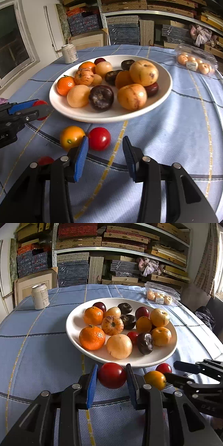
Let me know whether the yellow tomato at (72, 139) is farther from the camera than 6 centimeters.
Yes
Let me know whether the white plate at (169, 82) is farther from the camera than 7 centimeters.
Yes
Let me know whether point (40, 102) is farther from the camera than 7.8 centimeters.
Yes
